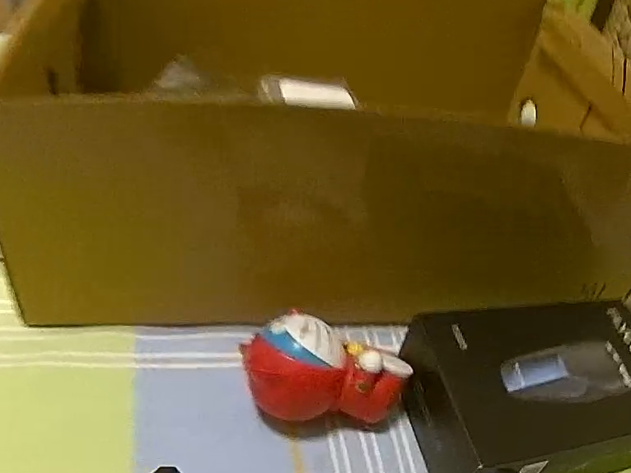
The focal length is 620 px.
**If this photo were placed immediately to the right of another photo, would the cardboard box at (133, 207) be closer to the join than to this photo's outer edge?**
yes

**If a label said the cardboard box at (133, 207) is shorter than the toy, would the label be inaccurate?**
yes

**After the wrist spins the camera 180 degrees about its viewing axis, where does the cardboard box at (133, 207) appear, right or left?**
right

**For the sentence 'the cardboard box at (133, 207) is ___ than the toy', which word would give a correct statement, bigger or smaller?**
bigger

